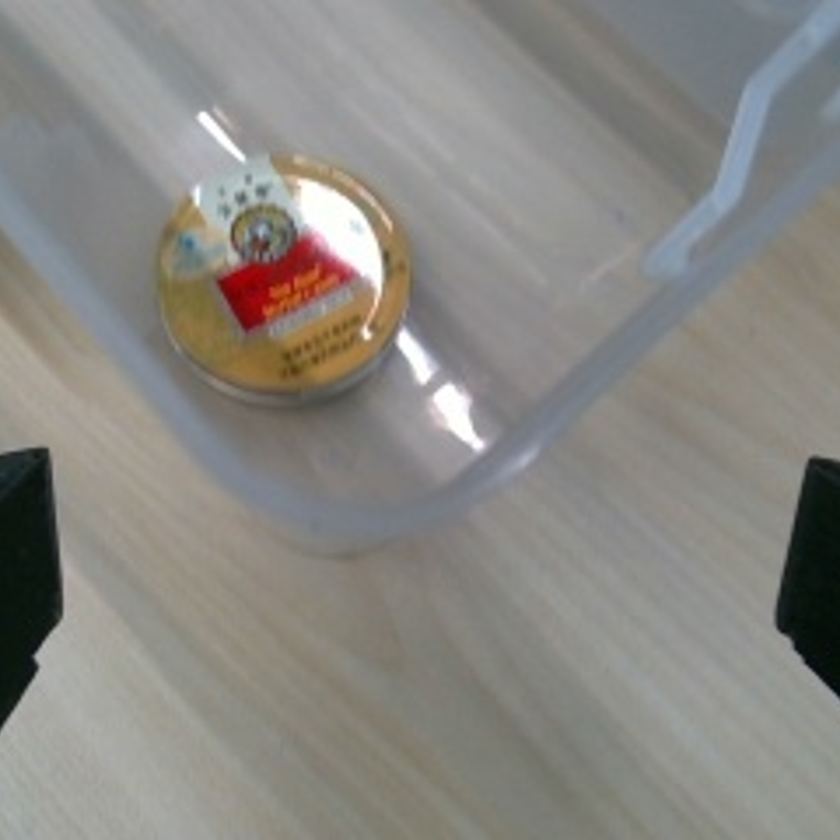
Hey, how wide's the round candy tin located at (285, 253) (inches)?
2.9 inches
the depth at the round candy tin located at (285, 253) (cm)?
21.5 centimeters
